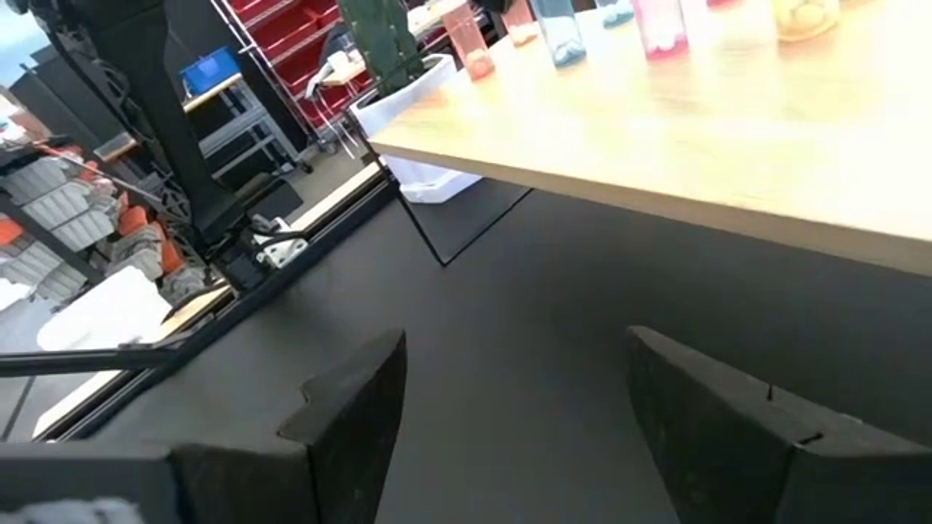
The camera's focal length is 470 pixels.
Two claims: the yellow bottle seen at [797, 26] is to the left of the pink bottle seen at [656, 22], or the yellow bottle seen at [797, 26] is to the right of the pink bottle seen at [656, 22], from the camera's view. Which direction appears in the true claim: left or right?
Right.
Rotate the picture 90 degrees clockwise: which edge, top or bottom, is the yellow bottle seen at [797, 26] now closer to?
Bottom.
